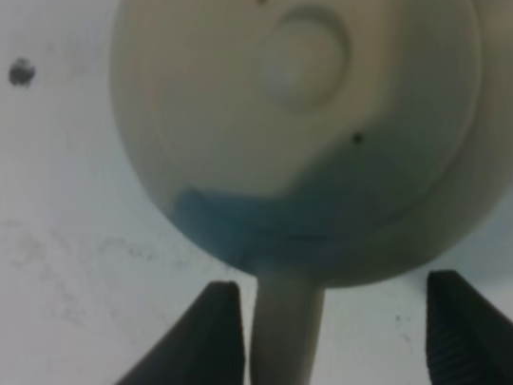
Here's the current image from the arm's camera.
(1) gripper axis vs the brown teapot located at 305,91: inside 10 millimetres?
Solution: No
(2) Tool tip moves 20 millimetres along its heading. Still short of the brown teapot located at 305,91 afterwards?
Solution: Yes
